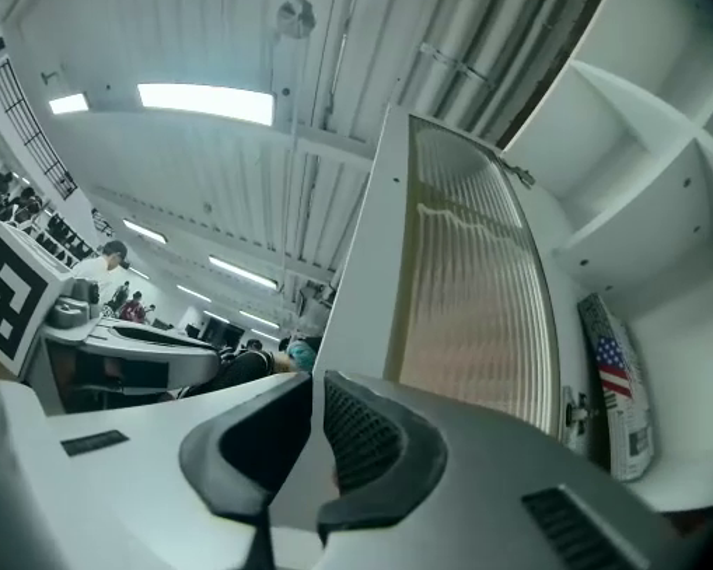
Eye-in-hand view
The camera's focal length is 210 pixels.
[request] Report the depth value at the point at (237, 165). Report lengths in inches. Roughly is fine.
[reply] 66 inches.
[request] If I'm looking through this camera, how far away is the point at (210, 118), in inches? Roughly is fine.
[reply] 41 inches.
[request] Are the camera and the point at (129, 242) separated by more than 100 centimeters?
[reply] Yes.
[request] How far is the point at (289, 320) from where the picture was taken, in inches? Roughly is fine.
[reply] 159 inches.
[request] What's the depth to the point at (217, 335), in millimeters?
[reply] 3700 millimeters.
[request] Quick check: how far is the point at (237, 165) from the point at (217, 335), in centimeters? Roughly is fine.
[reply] 345 centimeters.
